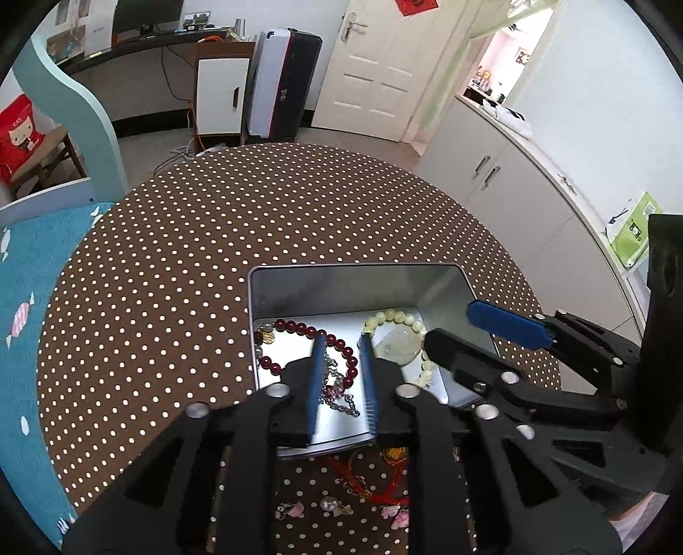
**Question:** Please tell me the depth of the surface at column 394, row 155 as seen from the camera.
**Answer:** 199.5cm

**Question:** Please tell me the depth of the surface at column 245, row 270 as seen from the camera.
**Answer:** 20.5cm

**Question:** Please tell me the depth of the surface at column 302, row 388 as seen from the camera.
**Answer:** 8.1cm

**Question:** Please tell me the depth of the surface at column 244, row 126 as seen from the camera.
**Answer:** 128.8cm

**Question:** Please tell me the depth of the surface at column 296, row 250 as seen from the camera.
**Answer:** 23.2cm

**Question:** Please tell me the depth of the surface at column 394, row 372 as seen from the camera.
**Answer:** 9.0cm

